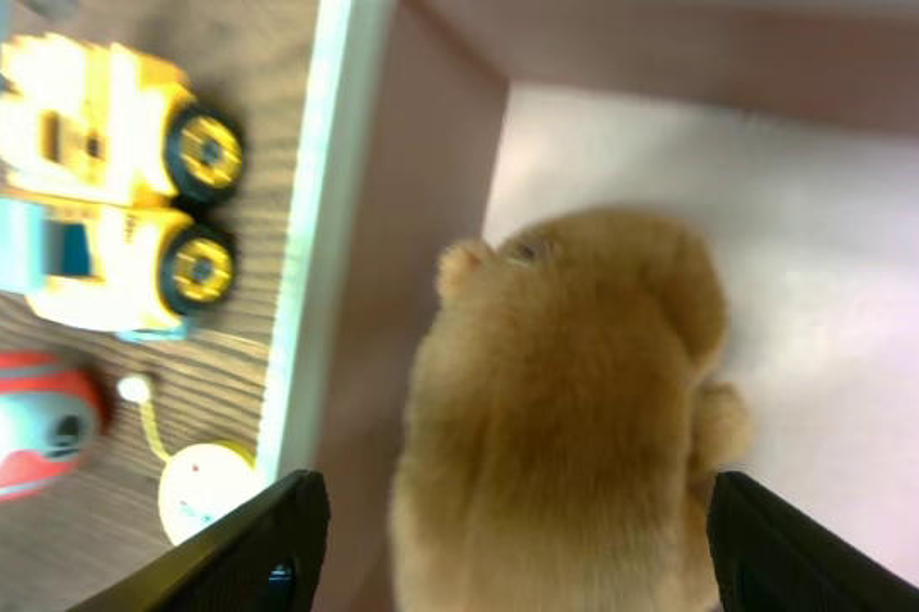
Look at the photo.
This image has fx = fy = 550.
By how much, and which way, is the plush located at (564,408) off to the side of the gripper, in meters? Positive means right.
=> 0.010
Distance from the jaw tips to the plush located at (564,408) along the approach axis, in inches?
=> 0.5
